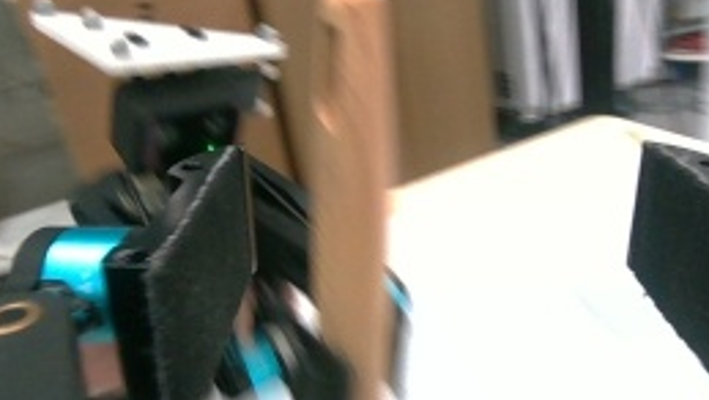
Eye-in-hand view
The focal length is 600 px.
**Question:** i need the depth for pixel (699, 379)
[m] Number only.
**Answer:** 0.35

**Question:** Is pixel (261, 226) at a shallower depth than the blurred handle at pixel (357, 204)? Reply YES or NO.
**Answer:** NO

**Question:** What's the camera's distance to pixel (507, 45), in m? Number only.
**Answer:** 2.18

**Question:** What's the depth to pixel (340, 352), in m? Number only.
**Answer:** 0.15

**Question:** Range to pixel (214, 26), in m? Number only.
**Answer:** 1.70

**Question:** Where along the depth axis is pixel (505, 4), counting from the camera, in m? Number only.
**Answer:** 2.13

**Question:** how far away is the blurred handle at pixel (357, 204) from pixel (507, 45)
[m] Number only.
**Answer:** 2.20

